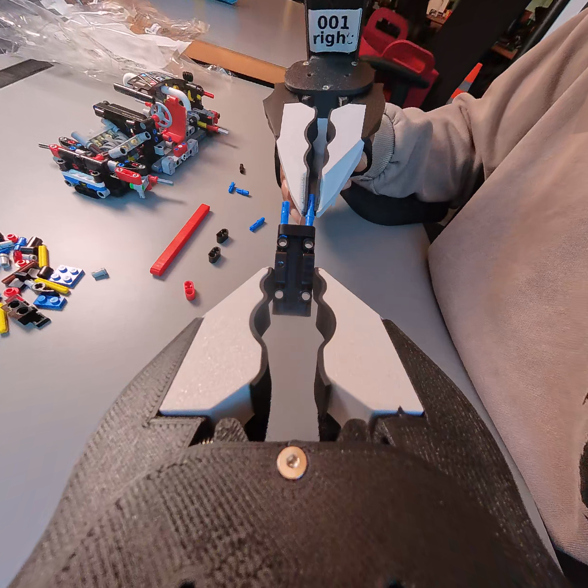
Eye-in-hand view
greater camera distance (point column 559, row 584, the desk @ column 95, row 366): the desk @ column 95, row 366
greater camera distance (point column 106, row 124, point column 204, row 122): point column 204, row 122
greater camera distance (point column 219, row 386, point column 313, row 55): point column 313, row 55
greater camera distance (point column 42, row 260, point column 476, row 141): point column 476, row 141
